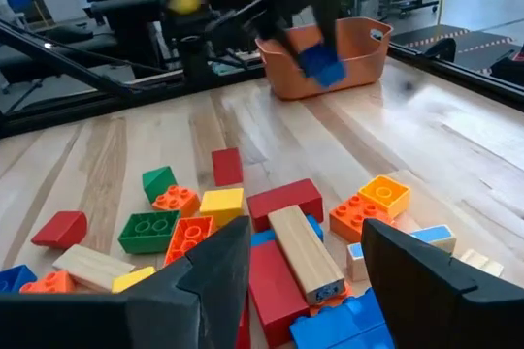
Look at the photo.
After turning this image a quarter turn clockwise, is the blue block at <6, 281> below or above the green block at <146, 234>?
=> above
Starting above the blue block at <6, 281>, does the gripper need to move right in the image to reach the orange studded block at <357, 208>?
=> yes
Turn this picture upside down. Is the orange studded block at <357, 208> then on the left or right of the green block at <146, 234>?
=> left
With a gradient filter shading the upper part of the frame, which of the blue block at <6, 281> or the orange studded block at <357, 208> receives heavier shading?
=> the orange studded block
